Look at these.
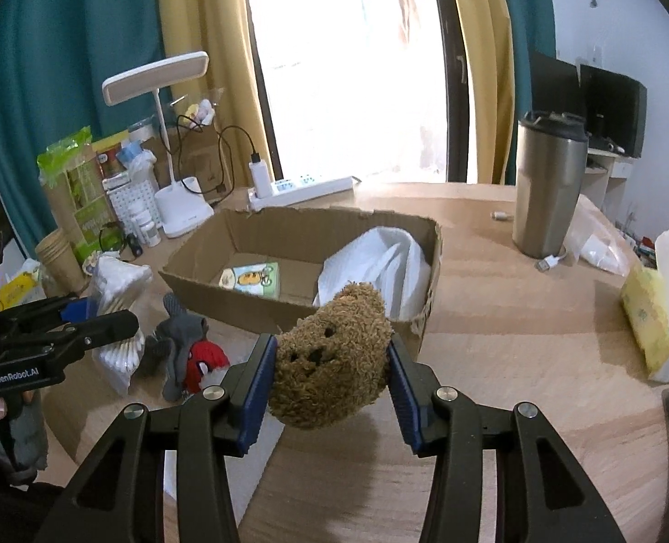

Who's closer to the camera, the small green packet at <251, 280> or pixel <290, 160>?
The small green packet at <251, 280>, by the look of it.
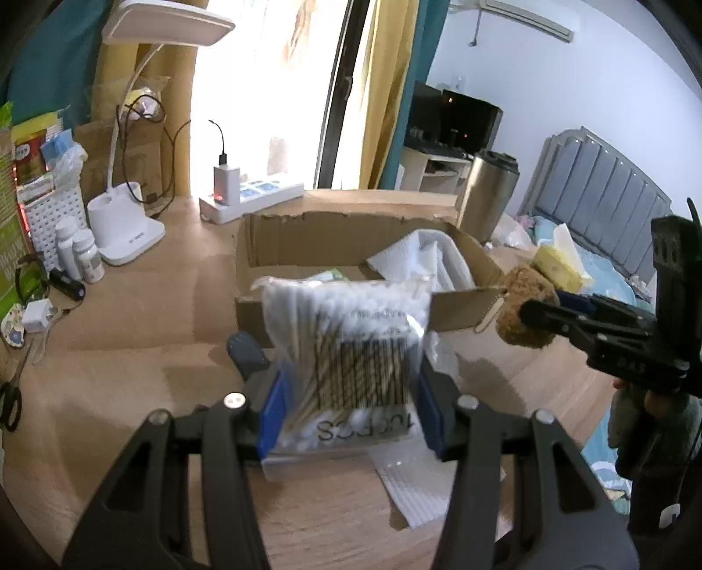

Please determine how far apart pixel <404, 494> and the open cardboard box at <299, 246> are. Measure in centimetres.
Approximately 25.7 centimetres.
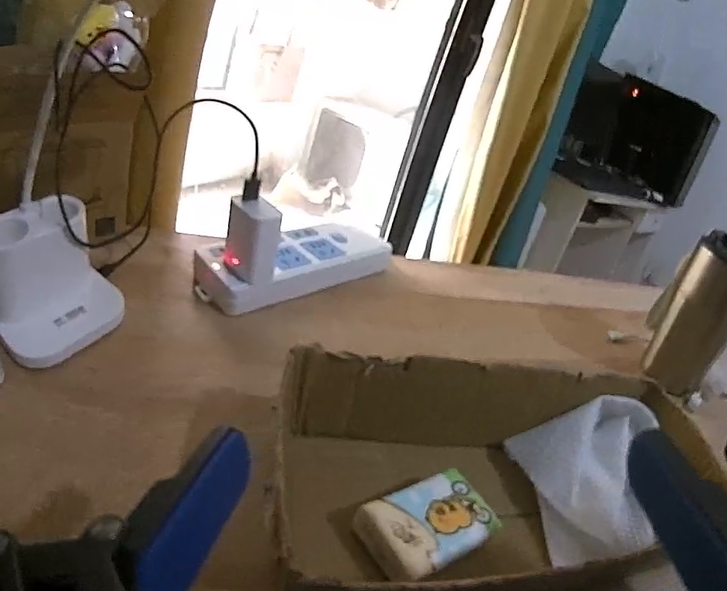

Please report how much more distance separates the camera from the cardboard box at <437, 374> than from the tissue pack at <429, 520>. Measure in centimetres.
It's 4.7 centimetres farther away.
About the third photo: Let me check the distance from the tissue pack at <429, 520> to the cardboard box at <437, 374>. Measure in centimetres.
~8.2 centimetres
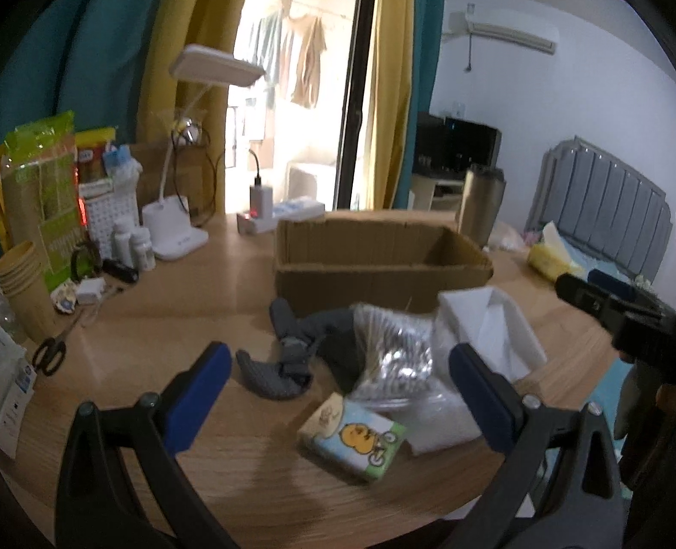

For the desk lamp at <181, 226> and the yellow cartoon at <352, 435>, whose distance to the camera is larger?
The desk lamp.
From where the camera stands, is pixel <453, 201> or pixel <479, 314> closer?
Pixel <479, 314> sits closer.
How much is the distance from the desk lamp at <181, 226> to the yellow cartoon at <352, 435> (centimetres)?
Estimated: 41.0 centimetres.
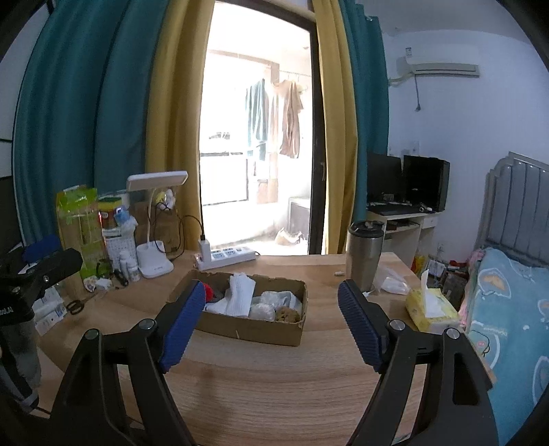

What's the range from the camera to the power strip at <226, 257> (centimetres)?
Looks like 62.2 centimetres.
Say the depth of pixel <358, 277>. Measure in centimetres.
Depth: 45.4 centimetres.
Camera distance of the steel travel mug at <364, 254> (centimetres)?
42.8 centimetres.
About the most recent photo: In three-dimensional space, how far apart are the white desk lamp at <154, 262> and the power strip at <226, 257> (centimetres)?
22.7 centimetres or so.
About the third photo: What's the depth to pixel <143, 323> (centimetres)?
Approximately 31.9 centimetres.
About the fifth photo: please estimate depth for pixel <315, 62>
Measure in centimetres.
It's roughly 110.1 centimetres from the lens.
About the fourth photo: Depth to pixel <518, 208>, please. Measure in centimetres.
176.6 centimetres or so.
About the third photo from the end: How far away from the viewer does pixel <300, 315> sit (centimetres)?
I'd say 37.8 centimetres.
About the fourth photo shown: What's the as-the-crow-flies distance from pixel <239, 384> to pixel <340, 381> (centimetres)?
It comes to 8.8 centimetres.
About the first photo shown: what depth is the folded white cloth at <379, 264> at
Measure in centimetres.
Its depth is about 24.8 centimetres.
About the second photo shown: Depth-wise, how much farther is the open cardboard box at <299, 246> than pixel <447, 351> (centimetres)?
4.2 centimetres farther.
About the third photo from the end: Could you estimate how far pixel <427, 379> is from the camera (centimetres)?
25.2 centimetres from the camera.
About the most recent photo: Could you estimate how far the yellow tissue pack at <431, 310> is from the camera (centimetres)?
The yellow tissue pack at <431, 310> sits about 28.2 centimetres away.
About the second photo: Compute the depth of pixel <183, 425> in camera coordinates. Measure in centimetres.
Around 6.5 centimetres.
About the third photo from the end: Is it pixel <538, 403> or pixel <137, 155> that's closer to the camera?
Pixel <538, 403>.
